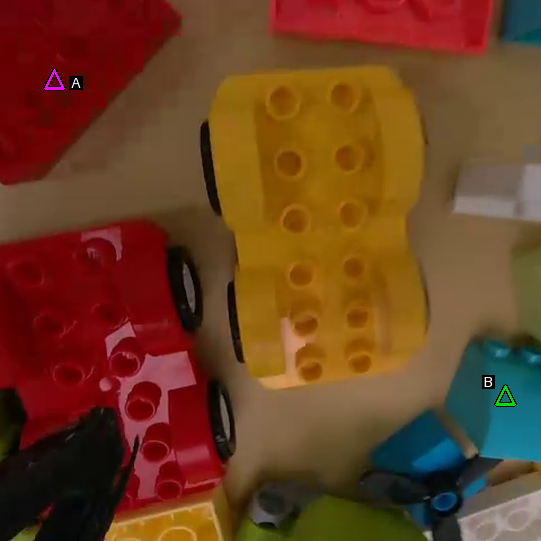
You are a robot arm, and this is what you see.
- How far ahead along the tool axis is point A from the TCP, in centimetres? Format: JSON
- {"estimate_cm": 5.0}
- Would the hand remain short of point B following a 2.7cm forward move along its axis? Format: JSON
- {"estimate": true}
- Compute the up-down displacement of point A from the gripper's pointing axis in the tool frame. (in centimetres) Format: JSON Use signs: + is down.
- {"down_cm": -6.9}
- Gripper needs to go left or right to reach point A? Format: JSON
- {"estimate": "left"}
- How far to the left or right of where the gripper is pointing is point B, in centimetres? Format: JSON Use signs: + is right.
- {"right_cm": 6.3}
